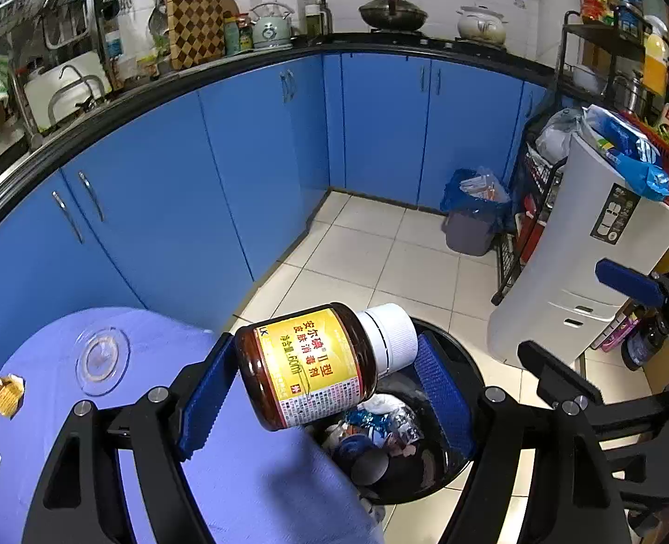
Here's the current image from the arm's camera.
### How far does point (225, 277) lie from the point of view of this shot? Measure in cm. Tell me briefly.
The camera sees point (225, 277) at a depth of 85.6 centimeters.

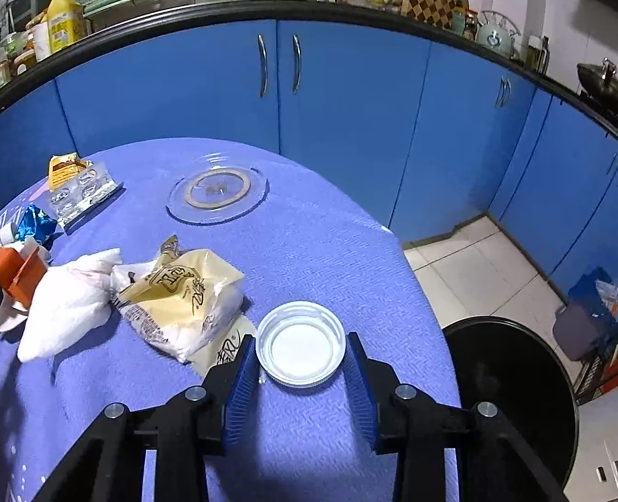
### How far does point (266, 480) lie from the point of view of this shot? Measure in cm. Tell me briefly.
The camera sees point (266, 480) at a depth of 8.5 centimeters.

